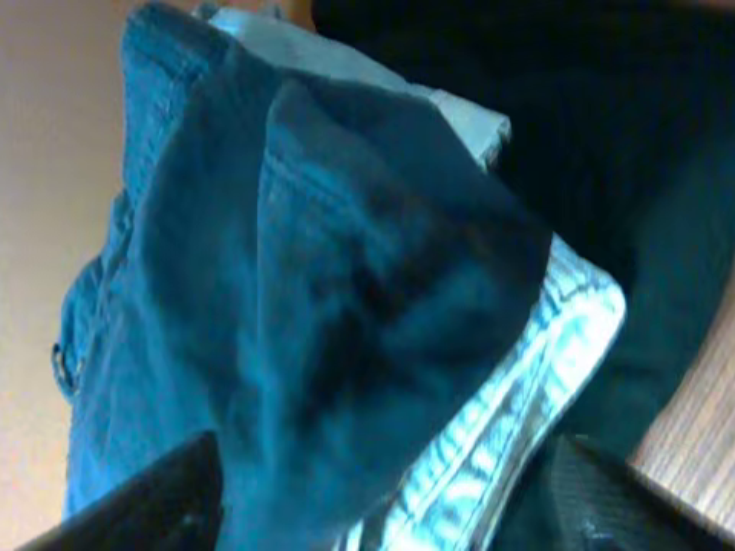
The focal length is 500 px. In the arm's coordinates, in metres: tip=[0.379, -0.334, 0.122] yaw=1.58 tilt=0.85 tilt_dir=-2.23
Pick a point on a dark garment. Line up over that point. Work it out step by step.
Dark garment: at (663, 199)
Where the gripper would land: (610, 384)
Gap right in the picture ≈ 0.021 m
Gap up in the picture ≈ 0.065 m
Picture right, in the arm's axes = (cos(yaw), sin(yaw)) = (cos(1.58), sin(1.58)) = (-0.009, 1.000)
Picture up, in the arm's axes = (-sin(yaw), cos(yaw)) = (-1.000, -0.009)
Move = gap right × picture right + gap up × picture up = 0.021 × (-0.009, 1.000) + 0.065 × (-1.000, -0.009) = (-0.065, 0.020) m
Target = tip + move = (0.379, -0.334) + (-0.065, 0.020) = (0.314, -0.314) m
Distance to move = √((-0.065)² + 0.020²) = 0.068 m
Already lined up (within 0.02 m)? 0.068 ≥ 0.02, so no
